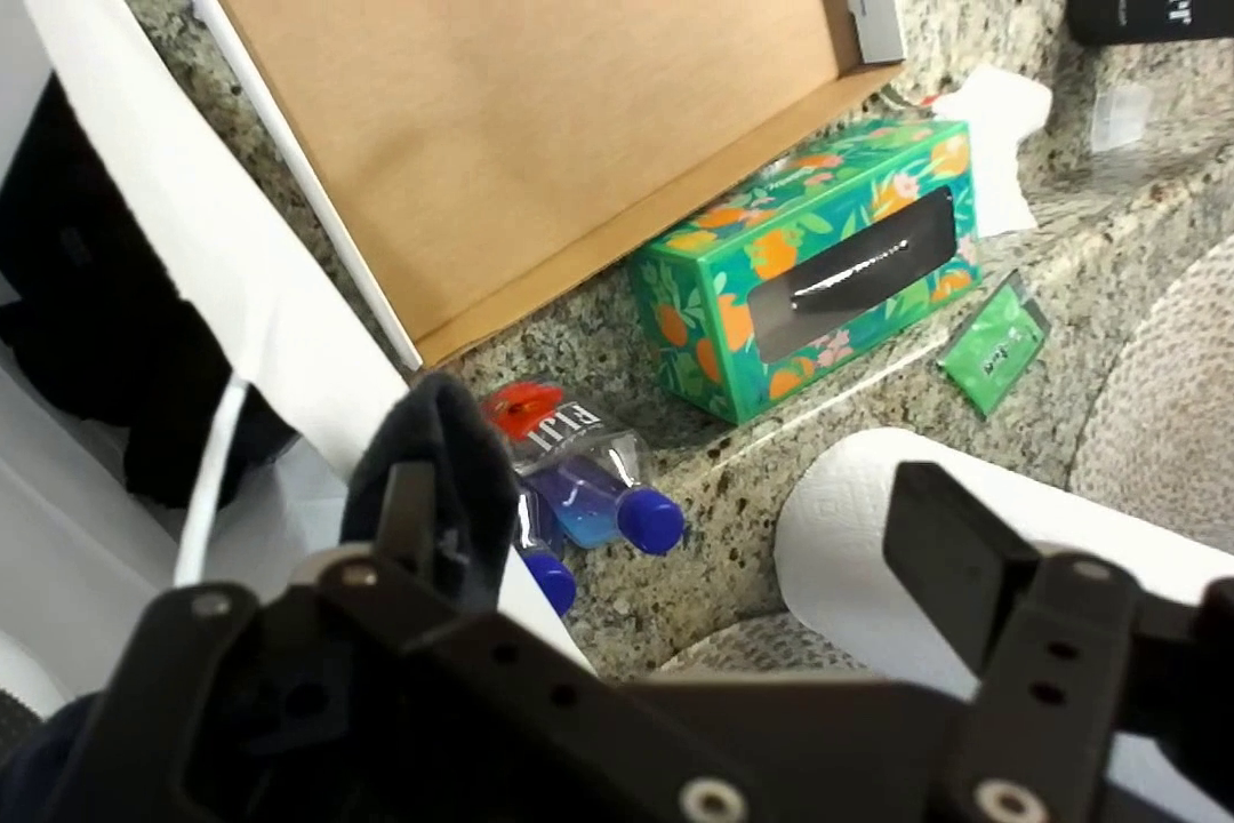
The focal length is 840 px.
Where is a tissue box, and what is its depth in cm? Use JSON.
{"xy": [818, 261], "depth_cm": 53.1}
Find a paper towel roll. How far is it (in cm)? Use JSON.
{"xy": [849, 598], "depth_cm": 50.9}
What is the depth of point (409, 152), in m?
0.491
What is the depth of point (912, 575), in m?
0.153
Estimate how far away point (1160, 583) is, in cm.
38.5
